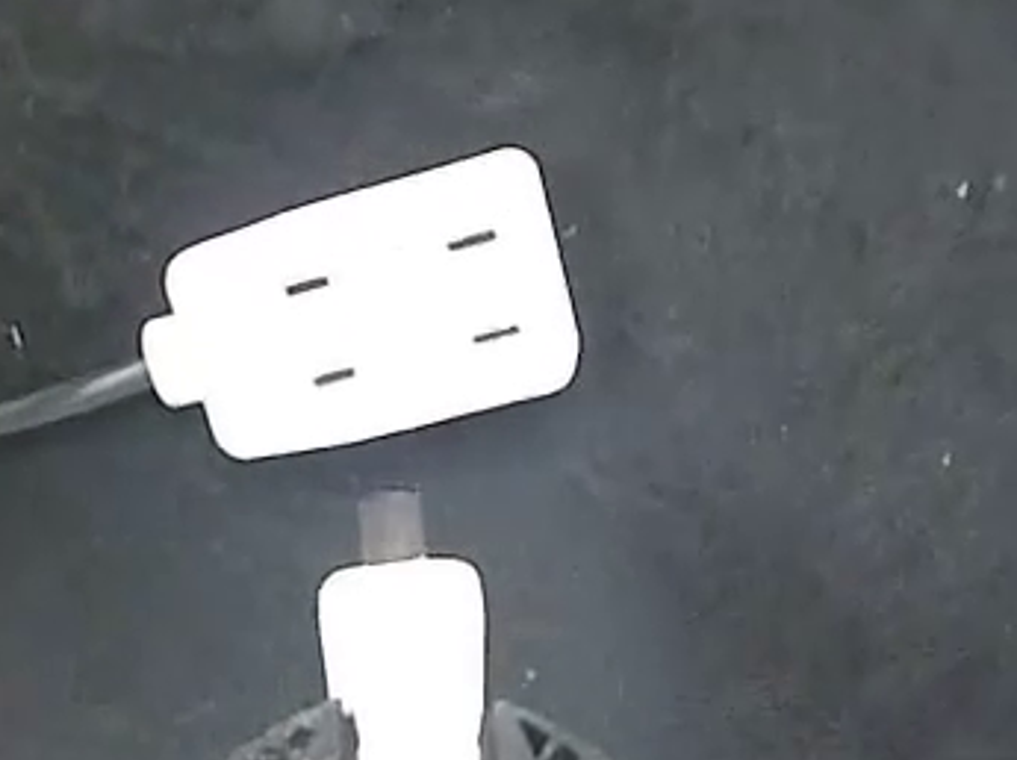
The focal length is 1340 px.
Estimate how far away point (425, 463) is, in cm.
19.5
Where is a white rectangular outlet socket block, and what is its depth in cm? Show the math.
Position in the image: (396, 307)
Opposite edges: (150, 368), (561, 262)
Apparent size = sqrt((561 - 150)^2 + (368 - 262)^2) = 424 px
Actual size ≈ 5.6 cm
Distance from the camera = focal length * actual size / apparent size = 1340 * 5.6 / 424 = 17.7 cm
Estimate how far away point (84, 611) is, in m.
0.202
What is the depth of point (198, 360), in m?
0.177
